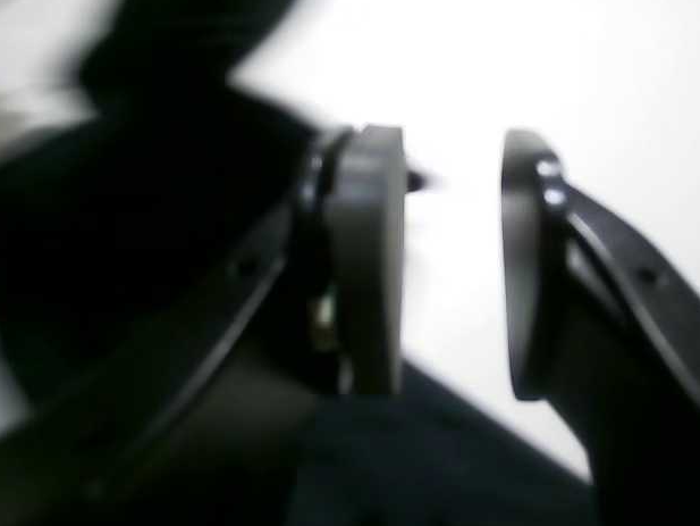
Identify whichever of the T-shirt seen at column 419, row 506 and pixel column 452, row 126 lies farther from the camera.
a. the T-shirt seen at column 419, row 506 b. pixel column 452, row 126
b.

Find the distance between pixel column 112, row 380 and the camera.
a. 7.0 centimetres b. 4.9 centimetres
a.

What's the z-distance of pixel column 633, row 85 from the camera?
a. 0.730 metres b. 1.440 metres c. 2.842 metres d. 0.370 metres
d.

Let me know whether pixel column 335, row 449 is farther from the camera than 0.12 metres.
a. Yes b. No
a.

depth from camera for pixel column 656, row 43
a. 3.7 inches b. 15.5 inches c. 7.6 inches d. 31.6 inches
b.

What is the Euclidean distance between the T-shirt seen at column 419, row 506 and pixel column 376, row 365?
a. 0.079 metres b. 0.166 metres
b.

